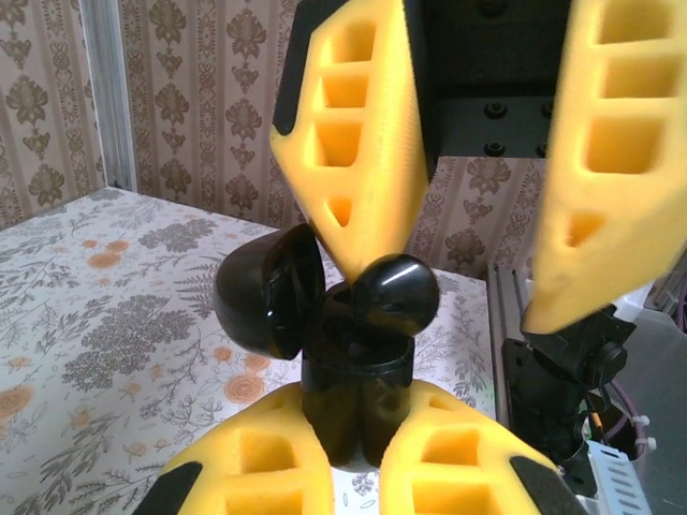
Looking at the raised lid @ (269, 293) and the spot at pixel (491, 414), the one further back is the spot at pixel (491, 414).
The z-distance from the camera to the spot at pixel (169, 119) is 76.4 cm.
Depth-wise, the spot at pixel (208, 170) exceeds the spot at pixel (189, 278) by 22.4 cm.
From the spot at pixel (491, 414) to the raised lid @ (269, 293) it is 43.4 cm.
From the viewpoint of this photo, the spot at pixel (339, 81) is 8.7 cm away.
